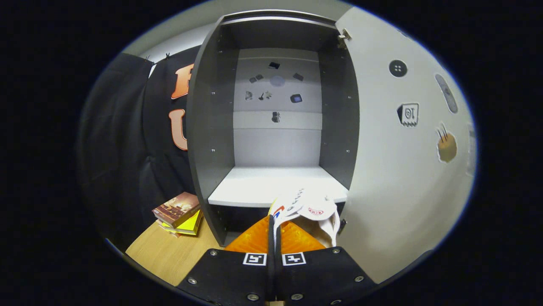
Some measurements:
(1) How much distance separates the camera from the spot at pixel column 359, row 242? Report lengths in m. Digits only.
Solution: 0.198
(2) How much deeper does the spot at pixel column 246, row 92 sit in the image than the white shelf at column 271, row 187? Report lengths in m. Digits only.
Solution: 0.127
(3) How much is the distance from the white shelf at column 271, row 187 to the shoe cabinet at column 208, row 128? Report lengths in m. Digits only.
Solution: 0.225
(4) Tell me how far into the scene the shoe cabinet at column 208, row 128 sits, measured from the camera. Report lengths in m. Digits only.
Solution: 0.282
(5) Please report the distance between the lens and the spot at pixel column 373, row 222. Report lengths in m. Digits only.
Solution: 0.178
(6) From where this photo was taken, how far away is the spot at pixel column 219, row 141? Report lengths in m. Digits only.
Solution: 0.360
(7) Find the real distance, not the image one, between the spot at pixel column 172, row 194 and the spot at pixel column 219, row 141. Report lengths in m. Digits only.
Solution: 0.802
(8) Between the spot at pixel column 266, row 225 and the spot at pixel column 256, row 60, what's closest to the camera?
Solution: spot at pixel column 266, row 225
